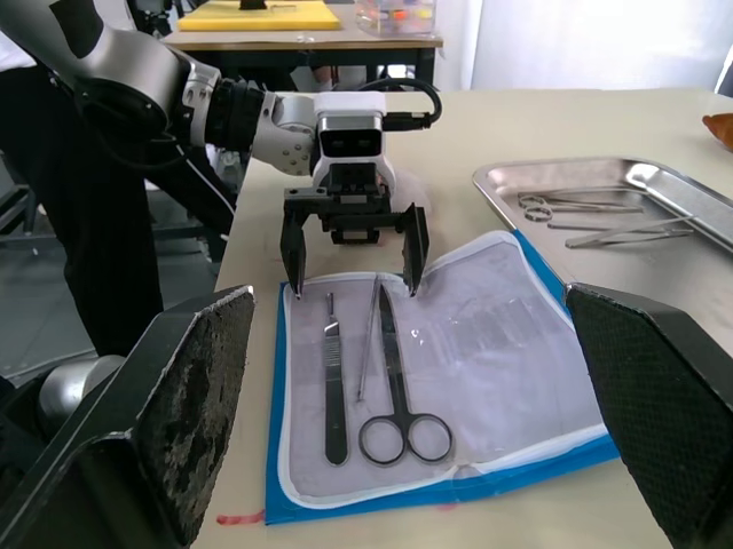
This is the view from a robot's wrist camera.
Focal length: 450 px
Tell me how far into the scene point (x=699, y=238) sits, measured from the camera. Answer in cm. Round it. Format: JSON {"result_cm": 39}
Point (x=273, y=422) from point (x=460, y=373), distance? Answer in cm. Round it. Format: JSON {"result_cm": 10}
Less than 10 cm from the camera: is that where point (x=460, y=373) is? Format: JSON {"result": false}
